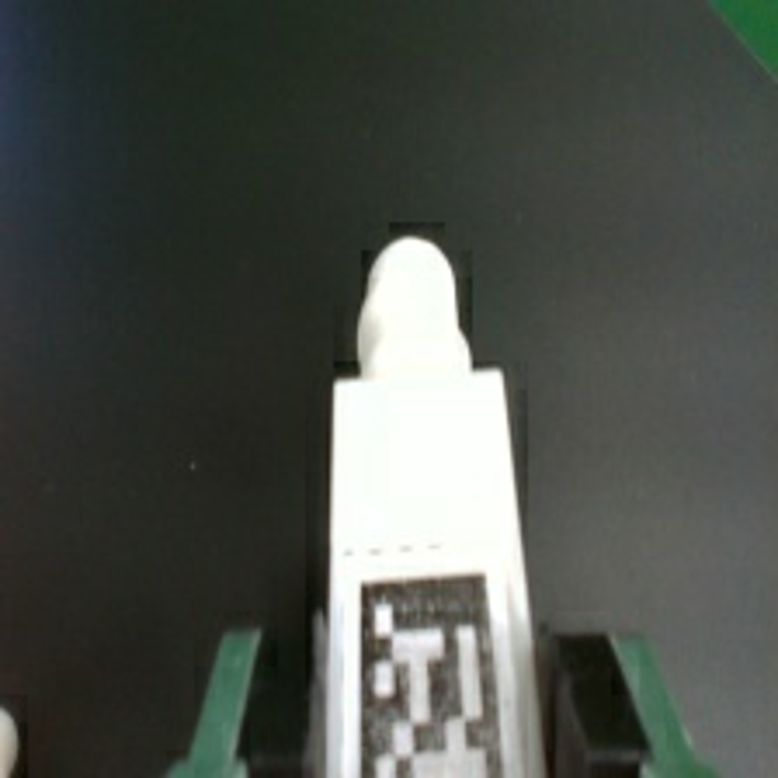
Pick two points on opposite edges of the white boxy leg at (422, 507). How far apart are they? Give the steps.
Physical size ≈ 2.5 cm
Endpoints: (331, 507), (515, 507)
Size in pixels = 515 − 331 = 184 px
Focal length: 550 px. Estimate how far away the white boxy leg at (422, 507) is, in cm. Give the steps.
Distance = focal length × physical size ÷ size in pixels = 550 × 2.5 ÷ 184 = 7.5 cm
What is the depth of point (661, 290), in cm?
14.4
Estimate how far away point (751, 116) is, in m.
0.168
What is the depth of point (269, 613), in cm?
11.4
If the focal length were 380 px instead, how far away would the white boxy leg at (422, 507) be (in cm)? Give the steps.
Distance = focal length × physical size ÷ size in pixels = 380 × 2.5 ÷ 184 = 5.2 cm
